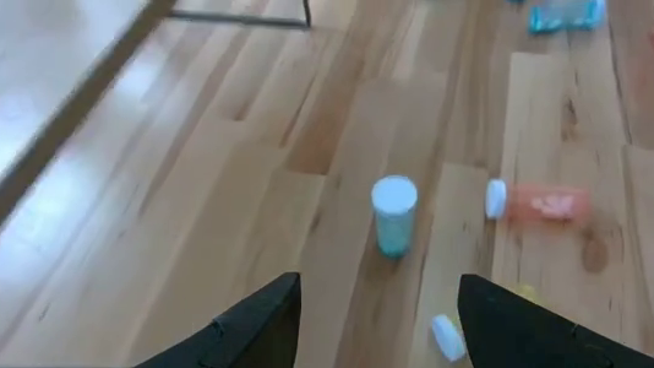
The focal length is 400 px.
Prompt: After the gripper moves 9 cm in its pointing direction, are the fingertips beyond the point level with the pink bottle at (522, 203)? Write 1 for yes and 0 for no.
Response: 0

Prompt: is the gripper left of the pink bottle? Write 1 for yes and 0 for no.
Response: 1

